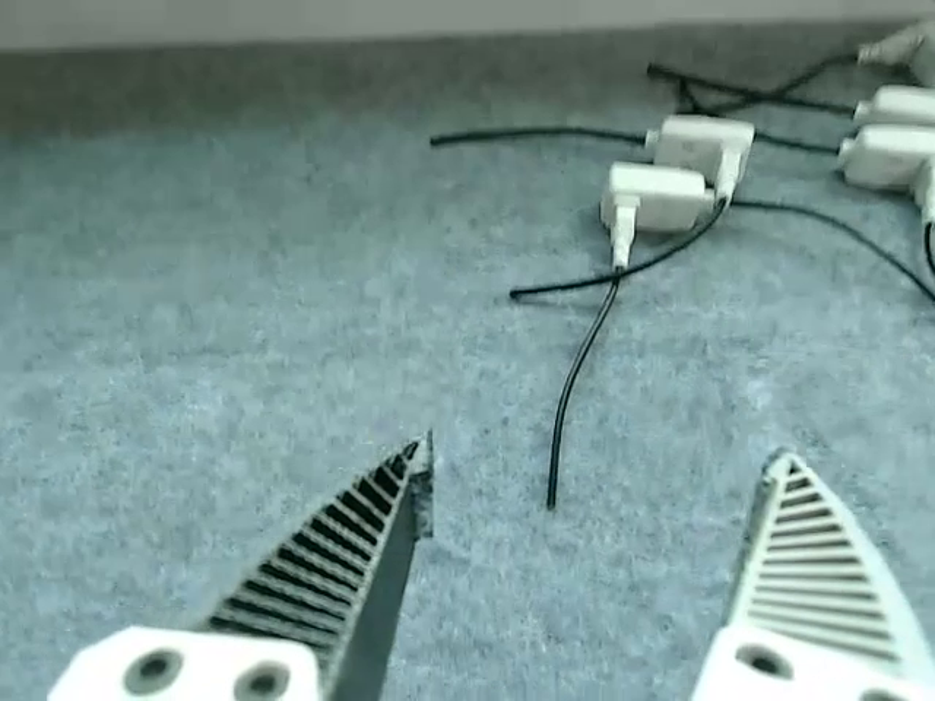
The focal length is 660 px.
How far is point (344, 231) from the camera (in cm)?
35.9
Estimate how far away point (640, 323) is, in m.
0.316
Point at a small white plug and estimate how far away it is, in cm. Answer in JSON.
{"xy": [706, 145], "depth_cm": 35.6}
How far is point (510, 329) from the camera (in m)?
0.316
